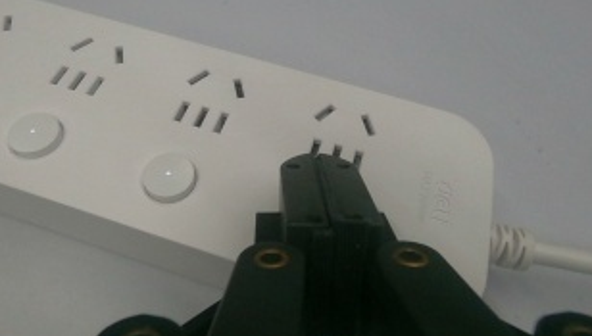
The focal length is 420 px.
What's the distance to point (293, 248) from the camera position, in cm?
Approx. 7.3 cm.
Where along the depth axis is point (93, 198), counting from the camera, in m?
Approx. 0.107 m.
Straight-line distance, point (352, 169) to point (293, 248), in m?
Approx. 0.026 m.
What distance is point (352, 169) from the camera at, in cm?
Approx. 9.1 cm.
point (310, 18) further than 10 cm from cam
Yes.
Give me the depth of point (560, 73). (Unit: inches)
Approx. 7.5 in.
